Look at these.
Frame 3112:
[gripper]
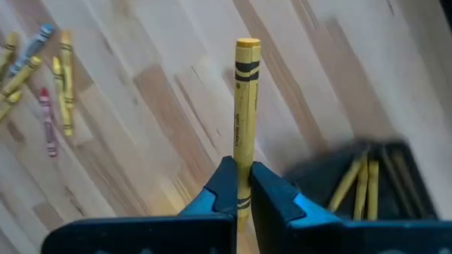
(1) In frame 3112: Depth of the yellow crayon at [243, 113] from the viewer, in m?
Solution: 0.090 m.
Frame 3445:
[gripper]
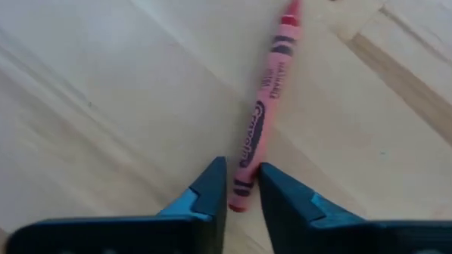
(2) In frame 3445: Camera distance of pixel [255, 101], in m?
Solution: 0.102 m.
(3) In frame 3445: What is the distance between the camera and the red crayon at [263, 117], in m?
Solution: 0.097 m.
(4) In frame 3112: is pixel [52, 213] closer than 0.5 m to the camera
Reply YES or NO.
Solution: YES.
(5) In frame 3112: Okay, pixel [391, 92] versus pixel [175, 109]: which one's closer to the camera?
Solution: Pixel [391, 92].
